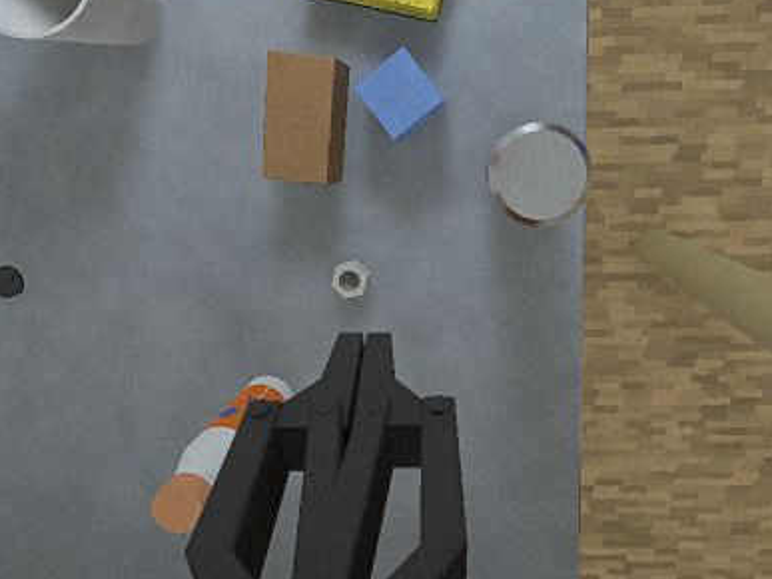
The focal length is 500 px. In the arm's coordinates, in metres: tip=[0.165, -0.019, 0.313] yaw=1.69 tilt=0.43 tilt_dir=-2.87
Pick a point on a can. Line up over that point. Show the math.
Can: at (539, 174)
Spot straight below the gripper: (436, 225)
Offset right in the image ≈ 0.063 m
Offset up in the image ≈ 0.046 m
Image right, in the arm's axes = (cos(yaw), sin(yaw)) = (cos(1.69), sin(1.69)) = (-0.119, 0.993)
Image up, in the arm's axes = (-sin(yaw), cos(yaw)) = (-0.993, -0.119)
Move = offset right × image right + offset up × image up = 0.063 × (-0.119, 0.993) + 0.046 × (-0.993, -0.119) = (-0.053, 0.057) m
Goal = tip + move = (0.165, -0.019) + (-0.053, 0.057) = (0.112, 0.038) m
Distance to move = √((-0.053)² + 0.057²) = 0.078 m
Already lined up (within 0.02 m)? 0.078 ≥ 0.02, so no
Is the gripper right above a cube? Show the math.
Cube: at (399, 94)
Spot straight below the gripper: (436, 225)
Offset right in the image ≈ -0.020 m
Offset up in the image ≈ 0.096 m
Image right, in the arm's axes = (cos(yaw), sin(yaw)) = (cos(1.69), sin(1.69)) = (-0.119, 0.993)
Image up, in the arm's axes = (-sin(yaw), cos(yaw)) = (-0.993, -0.119)
Move = offset right × image right + offset up × image up = -0.020 × (-0.119, 0.993) + 0.096 × (-0.993, -0.119) = (-0.093, -0.031) m
Goal = tip + move = (0.165, -0.019) + (-0.093, -0.031) = (0.072, -0.050) m
Distance to move = √((-0.093)² + (-0.031)²) = 0.098 m
Lined up (within 0.02 m)? 0.098 ≥ 0.02, so no
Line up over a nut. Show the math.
Nut: at (344, 286)
Spot straight below the gripper: (436, 225)
Offset right in the image ≈ -0.073 m
Offset up in the image ≈ -0.047 m
Image right, in the arm's axes = (cos(yaw), sin(yaw)) = (cos(1.69), sin(1.69)) = (-0.119, 0.993)
Image up, in the arm's axes = (-sin(yaw), cos(yaw)) = (-0.993, -0.119)
Move = offset right × image right + offset up × image up = -0.073 × (-0.119, 0.993) + (-0.047) × (-0.993, -0.119) = (0.055, -0.067) m
Goal = tip + move = (0.165, -0.019) + (0.055, -0.067) = (0.220, -0.086) m
Distance to move = √(0.055² + (-0.067)²) = 0.087 m
Already lined up (within 0.02 m)? 0.087 ≥ 0.02, so no
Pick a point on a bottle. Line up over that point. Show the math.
Bottle: at (206, 460)
Spot straight below the gripper: (436, 225)
Offset right in the image ≈ -0.138 m
Offset up in the image ≈ -0.133 m
Image right, in the arm's axes = (cos(yaw), sin(yaw)) = (cos(1.69), sin(1.69)) = (-0.119, 0.993)
Image up, in the arm's axes = (-sin(yaw), cos(yaw)) = (-0.993, -0.119)
Move = offset right × image right + offset up × image up = -0.138 × (-0.119, 0.993) + (-0.133) × (-0.993, -0.119) = (0.148, -0.121) m
Goal = tip + move = (0.165, -0.019) + (0.148, -0.121) = (0.313, -0.140) m
Distance to move = √(0.148² + (-0.121)²) = 0.191 m
Already lined up (within 0.02 m)? 0.191 ≥ 0.02, so no
